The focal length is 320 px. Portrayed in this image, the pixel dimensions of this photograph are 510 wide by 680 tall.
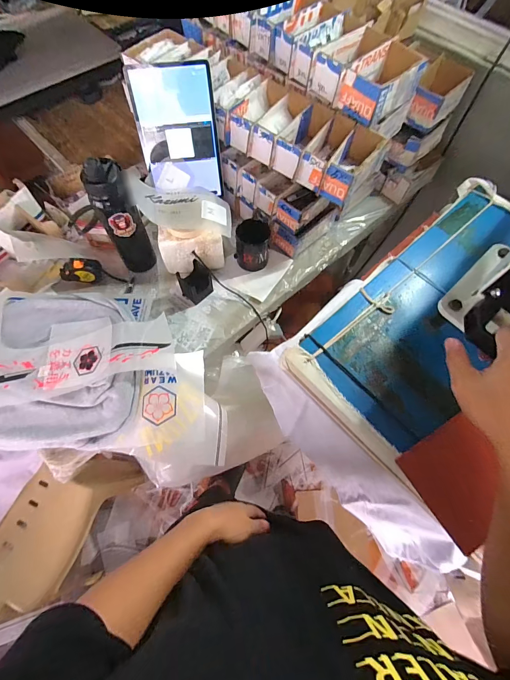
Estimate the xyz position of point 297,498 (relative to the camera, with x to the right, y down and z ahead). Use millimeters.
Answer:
(169, 624, 1248)

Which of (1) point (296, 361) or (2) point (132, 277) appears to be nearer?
(1) point (296, 361)

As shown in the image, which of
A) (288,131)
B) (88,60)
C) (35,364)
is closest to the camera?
(35,364)

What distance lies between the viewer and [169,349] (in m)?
0.588

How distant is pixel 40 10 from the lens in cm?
127.5

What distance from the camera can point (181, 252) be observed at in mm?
713

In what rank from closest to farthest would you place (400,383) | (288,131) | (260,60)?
(400,383)
(288,131)
(260,60)

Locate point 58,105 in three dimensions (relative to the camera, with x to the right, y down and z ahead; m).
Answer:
(-0.671, -0.800, 1.079)

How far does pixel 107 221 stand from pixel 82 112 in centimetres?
76.0

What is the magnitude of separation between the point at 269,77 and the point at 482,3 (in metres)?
0.883

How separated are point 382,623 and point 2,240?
94.6 cm

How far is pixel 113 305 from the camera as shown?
1.976 ft

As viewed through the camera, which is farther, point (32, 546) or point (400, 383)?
point (32, 546)

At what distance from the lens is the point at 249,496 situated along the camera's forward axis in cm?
122.1

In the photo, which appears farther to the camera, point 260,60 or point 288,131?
point 260,60

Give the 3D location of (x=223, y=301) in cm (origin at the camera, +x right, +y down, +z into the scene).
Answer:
(-7.7, -9.1, 76.0)

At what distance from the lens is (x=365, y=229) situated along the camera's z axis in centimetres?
86.8

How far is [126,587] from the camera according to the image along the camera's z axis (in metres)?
0.343

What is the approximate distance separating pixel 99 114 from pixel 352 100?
2.943 feet

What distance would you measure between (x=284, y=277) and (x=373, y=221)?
0.331 metres

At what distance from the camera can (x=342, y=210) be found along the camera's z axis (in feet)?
2.799

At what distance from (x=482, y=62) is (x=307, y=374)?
866 millimetres

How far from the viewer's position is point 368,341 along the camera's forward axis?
0.519 meters
